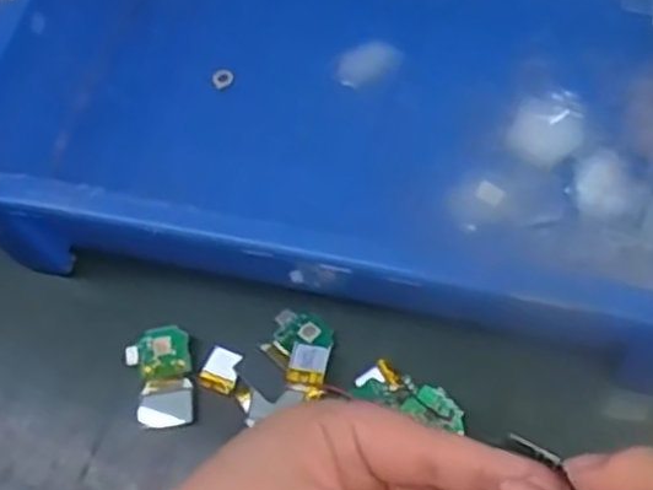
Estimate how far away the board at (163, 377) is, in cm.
33.1
